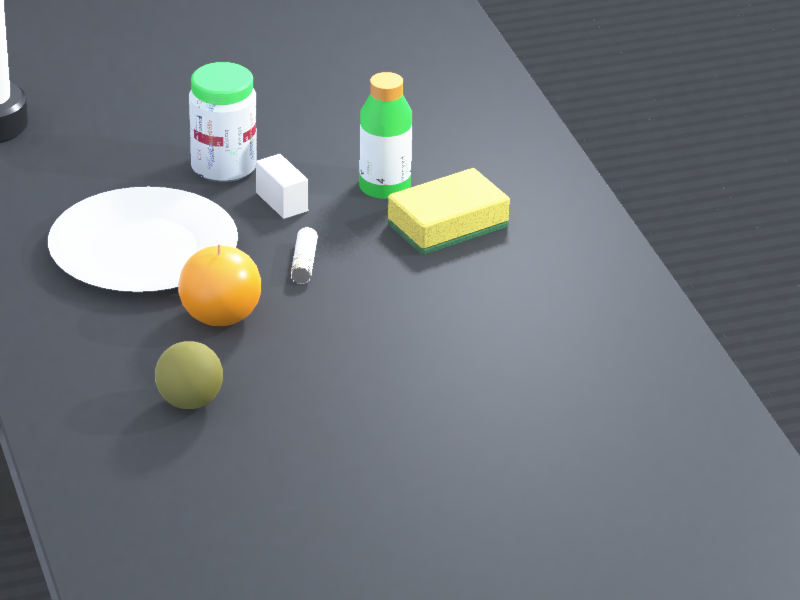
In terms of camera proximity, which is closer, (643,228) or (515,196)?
(515,196)

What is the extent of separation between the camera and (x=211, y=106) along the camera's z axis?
8.329ft

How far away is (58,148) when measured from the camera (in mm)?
2632

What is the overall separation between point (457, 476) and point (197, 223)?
425mm

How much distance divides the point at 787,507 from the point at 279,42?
859mm

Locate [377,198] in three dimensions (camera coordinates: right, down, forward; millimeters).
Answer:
(-21, -95, 2570)

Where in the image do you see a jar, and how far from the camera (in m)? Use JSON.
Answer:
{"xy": [222, 122], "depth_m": 2.543}

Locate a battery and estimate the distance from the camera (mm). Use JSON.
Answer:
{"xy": [304, 255], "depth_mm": 2457}

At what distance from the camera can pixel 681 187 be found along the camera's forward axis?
4.170 meters

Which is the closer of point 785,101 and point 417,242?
point 417,242

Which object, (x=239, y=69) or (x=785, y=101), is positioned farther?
(x=785, y=101)

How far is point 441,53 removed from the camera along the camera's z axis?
9.171 ft

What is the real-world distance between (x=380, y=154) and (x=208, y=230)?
0.177 metres

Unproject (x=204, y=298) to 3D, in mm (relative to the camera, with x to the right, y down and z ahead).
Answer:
(-168, -1, 2357)

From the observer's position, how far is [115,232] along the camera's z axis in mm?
2507

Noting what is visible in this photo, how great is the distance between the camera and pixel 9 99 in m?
2.638

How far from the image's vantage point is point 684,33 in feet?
14.965

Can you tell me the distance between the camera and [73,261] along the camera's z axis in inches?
96.61

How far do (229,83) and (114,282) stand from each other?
0.237m
